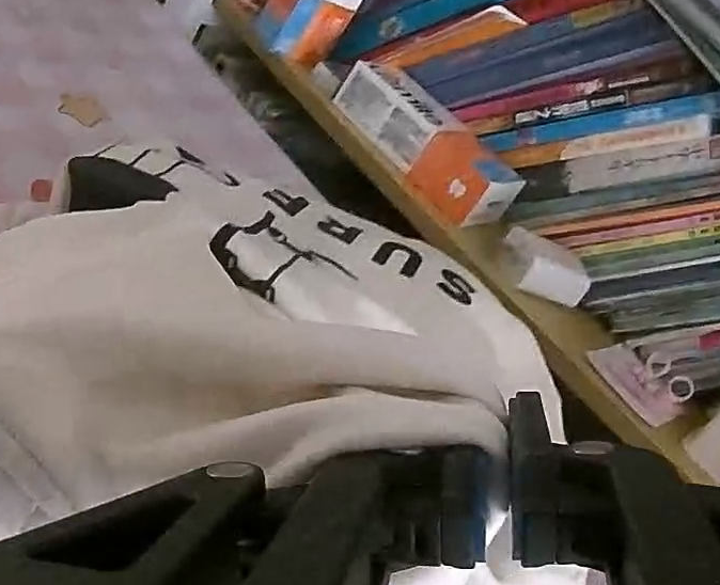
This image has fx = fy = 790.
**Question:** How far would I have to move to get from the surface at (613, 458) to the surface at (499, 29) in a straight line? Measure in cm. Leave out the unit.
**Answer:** 51.5

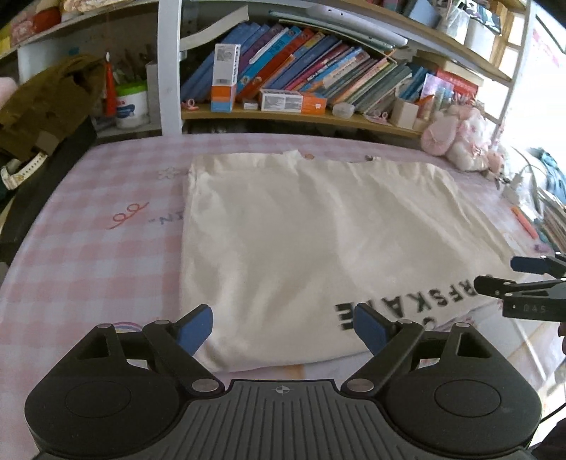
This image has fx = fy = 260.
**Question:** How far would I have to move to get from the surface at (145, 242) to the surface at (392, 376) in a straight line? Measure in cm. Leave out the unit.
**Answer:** 27.4

